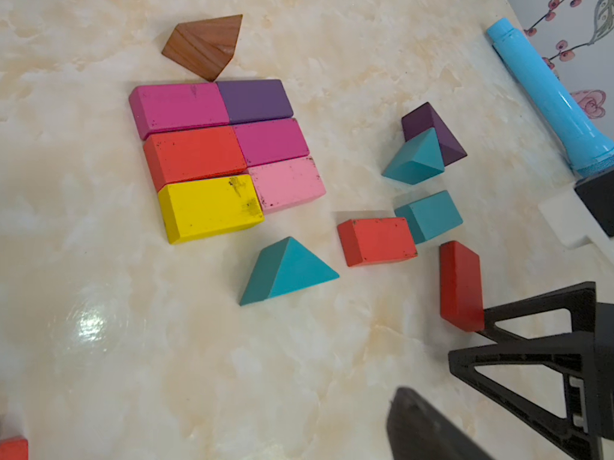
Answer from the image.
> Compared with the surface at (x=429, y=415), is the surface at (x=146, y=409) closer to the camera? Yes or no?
no
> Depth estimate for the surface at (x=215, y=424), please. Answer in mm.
212
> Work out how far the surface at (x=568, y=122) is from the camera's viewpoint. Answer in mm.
608
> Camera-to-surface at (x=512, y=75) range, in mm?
632
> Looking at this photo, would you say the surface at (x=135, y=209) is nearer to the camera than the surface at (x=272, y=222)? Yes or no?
yes
